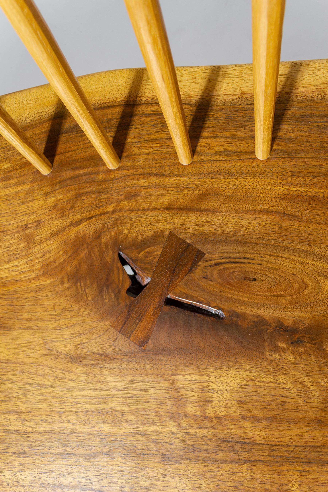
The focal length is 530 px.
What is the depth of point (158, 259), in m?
0.517
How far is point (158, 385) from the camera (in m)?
0.507
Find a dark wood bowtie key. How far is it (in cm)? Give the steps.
Pixel: (157, 290)
Opposite edges: (127, 337), (188, 243)
Size in the image = √((188 - 127)² + (337 - 243)²) = 112 px
Real size ≈ 11.0 cm
Depth = focal length · real size / size in the image = 530 · 11.0 / 112 = 52.1 cm
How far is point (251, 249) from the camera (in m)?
0.502
